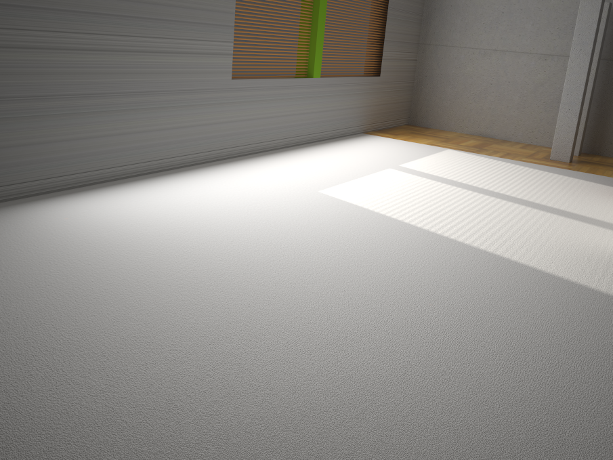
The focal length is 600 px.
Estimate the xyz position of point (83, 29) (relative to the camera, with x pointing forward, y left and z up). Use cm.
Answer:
(356, 135, 121)

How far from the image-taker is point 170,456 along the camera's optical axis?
157 centimetres

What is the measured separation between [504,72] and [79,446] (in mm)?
7011

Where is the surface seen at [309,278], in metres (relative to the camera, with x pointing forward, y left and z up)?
(2.75, -0.01, -0.22)

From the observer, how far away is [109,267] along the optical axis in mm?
2674

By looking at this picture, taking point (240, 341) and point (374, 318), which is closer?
point (240, 341)

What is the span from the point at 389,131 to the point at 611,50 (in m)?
2.66

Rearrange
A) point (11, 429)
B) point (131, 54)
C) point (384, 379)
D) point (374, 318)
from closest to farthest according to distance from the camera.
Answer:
point (11, 429) < point (384, 379) < point (374, 318) < point (131, 54)

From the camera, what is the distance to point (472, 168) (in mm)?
5579

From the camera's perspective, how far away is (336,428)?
1735mm

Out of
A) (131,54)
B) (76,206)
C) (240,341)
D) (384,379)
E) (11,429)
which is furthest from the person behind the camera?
(131,54)

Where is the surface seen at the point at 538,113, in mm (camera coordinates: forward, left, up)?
(7262, -2838, 1427)

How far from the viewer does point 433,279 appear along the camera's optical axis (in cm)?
287

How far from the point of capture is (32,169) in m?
3.52

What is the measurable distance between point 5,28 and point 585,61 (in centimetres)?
534

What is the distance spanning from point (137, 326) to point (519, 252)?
2.16 meters

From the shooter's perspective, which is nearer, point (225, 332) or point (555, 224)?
point (225, 332)

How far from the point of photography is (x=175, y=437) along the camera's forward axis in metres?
1.64

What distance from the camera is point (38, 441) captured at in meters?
1.58

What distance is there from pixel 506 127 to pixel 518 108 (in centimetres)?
27

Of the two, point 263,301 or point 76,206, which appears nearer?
point 263,301

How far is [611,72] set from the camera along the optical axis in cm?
673

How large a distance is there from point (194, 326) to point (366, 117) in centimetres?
523
